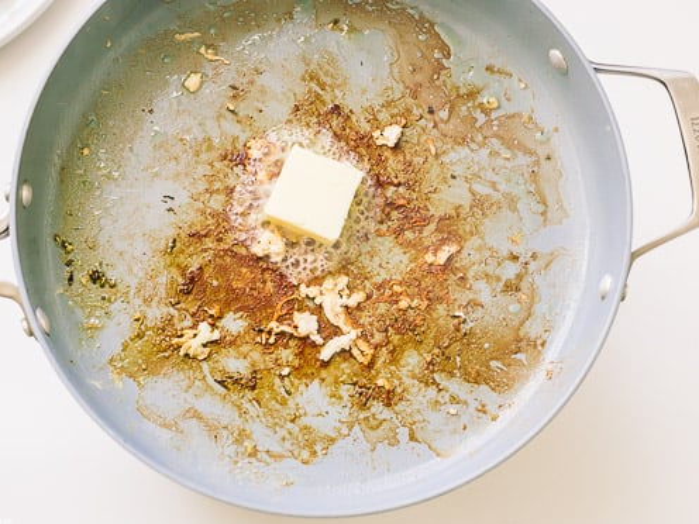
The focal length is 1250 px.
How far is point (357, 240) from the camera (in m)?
0.609
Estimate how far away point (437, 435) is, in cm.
60.0
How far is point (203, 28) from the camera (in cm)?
62.3
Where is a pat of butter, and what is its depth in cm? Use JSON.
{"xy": [313, 195], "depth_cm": 59.3}
